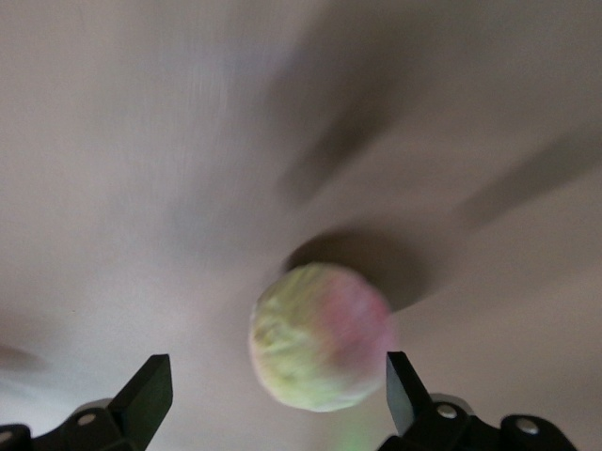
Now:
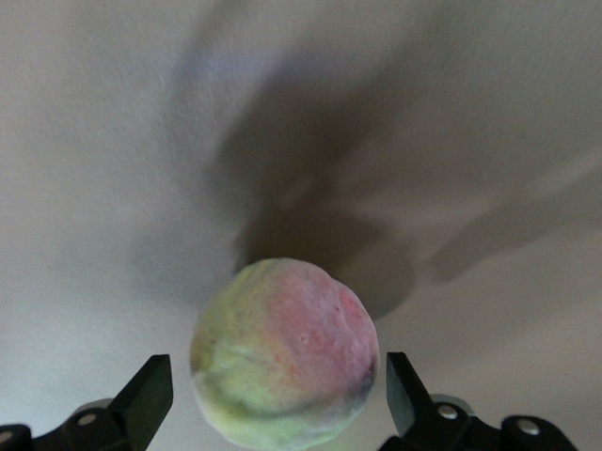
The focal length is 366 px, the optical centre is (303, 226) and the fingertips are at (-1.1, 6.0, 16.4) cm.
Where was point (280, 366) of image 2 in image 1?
[326, 350]
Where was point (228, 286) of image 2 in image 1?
[286, 280]
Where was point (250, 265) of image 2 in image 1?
[304, 265]
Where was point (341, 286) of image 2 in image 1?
[374, 290]
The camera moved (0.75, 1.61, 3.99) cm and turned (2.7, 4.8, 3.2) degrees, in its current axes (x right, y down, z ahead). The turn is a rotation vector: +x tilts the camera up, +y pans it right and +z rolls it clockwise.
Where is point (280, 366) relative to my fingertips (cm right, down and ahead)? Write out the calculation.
In image 1: (326, 350)
Lens distortion: small
Corrected for the turn = (326, 350) rotated by (-2.7, -4.8, -3.2) degrees = (303, 369)
Disparity in x = 303 - 280 = 23 px
Pixels from centre = 303 - 303 = 0 px
Depth = (focal length * move right - pixels from centre * move ahead) / disparity = (366 * 0.75 - 0 * 3.99) / 23 = (274.5 - 0) / 23 = 274.5 / 23 = 11.9 cm
Right of the camera = (x - centre x) * depth / focal length = (280 - 303) * 11.9 / 366 = -0.7 cm
Down from the camera = (y - centre y) * depth / focal length = (366 - 226) * 11.9 / 366 = 4.6 cm
Offset = (right, down, depth) - fingertips = (-0.7, 4.6, 11.9) - (-1.1, 6.0, 16.4) = (0.4, -1.4, -4.5) cm
Between the fingers? no
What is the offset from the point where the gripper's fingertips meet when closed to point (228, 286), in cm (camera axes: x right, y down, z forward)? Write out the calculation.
In image 1: (286, 280)
Lens distortion: small
Corrected for the turn = (286, 280) rotated by (-2.7, -4.8, -3.2) degrees = (258, 300)
Disparity in x = 258 - 228 = 30 px
Pixels from centre = 258 - 303 = -45 px
Depth = (focal length * move right - pixels from centre * move ahead) / disparity = (366 * 0.75 - (-45) * 3.99) / 30 = (274.5 - (-179.55)) / 30 = 454.05 / 30 = 15.1 cm
Right of the camera = (x - centre x) * depth / focal length = (228 - 303) * 15.1 / 366 = -3.1 cm
Down from the camera = (y - centre y) * depth / focal length = (286 - 226) * 15.1 / 366 = 2.5 cm
Offset = (right, down, depth) - fingertips = (-3.1, 2.5, 15.1) - (-1.1, 6.0, 16.4) = (-2.0, -3.5, -1.3) cm
Between the fingers? no
